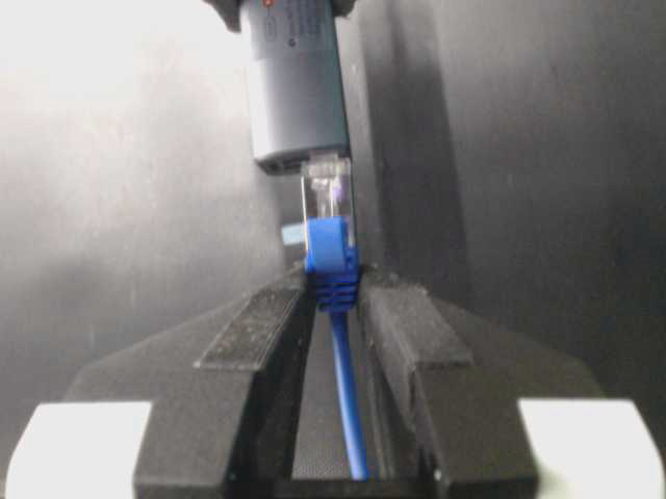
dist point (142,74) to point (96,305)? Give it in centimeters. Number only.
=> 8.4
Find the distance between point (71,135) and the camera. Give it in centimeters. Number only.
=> 24.4
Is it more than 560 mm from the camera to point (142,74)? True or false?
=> false
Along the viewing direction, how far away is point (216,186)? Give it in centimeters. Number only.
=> 23.3
